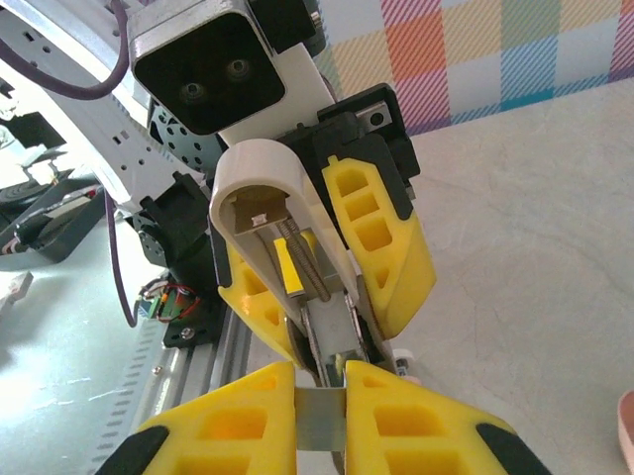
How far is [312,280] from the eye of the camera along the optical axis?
113mm

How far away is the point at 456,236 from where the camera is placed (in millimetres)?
448

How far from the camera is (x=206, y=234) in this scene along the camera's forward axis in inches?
17.86

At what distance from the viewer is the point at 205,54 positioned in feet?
0.403

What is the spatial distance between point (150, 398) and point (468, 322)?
32.8 centimetres

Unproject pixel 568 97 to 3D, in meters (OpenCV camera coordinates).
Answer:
(0.398, -0.220, 0.600)

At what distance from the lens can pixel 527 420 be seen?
28.3 centimetres

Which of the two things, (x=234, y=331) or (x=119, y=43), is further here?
(x=234, y=331)

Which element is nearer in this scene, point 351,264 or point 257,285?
point 351,264

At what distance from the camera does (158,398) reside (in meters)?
0.399

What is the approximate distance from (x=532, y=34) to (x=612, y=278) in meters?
0.454

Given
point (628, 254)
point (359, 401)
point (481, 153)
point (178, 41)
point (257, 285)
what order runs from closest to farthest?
1. point (359, 401)
2. point (178, 41)
3. point (257, 285)
4. point (628, 254)
5. point (481, 153)

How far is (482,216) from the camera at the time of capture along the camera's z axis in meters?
0.459

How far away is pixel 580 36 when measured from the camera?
61.4 cm

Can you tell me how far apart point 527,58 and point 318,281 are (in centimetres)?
70.1

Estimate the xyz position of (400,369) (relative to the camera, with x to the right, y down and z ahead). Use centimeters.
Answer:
(7.5, 11.0, 32.8)

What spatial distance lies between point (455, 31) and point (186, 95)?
2.004ft

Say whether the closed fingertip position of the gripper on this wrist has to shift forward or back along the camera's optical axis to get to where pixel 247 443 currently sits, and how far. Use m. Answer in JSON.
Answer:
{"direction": "back", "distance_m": 0.034}

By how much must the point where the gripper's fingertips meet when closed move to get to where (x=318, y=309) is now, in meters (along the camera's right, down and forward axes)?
(0.000, -0.014, 0.026)

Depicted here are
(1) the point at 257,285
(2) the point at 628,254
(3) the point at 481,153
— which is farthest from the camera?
(3) the point at 481,153

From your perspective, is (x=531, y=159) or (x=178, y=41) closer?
(x=178, y=41)

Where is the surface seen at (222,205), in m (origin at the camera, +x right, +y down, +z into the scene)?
(-0.020, -0.008, 0.087)

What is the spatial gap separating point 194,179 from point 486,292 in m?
0.332

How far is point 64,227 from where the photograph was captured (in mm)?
733

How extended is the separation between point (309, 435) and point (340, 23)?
0.639 m

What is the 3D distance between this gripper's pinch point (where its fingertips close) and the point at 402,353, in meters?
0.270

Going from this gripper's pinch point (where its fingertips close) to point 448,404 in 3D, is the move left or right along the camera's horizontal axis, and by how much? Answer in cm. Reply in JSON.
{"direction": "right", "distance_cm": 2.3}
